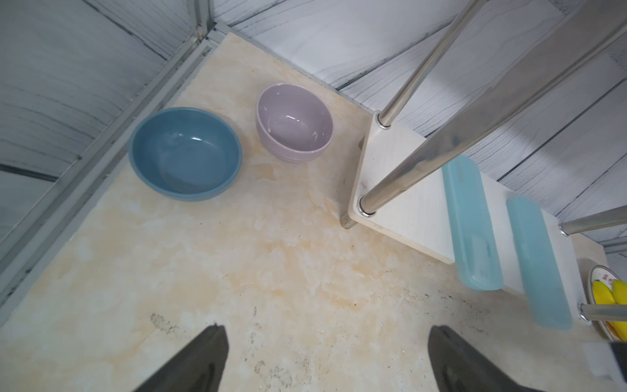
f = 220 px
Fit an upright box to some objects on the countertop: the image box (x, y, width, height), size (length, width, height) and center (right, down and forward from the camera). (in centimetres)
blue bowl: [128, 107, 114, 94], [11.4, 11.0, 3.8], [-15.6, -4.5, 28.8] cm
light purple bowl: [256, 83, 77, 80], [11.6, 10.8, 6.4], [-3.1, -8.8, 33.9] cm

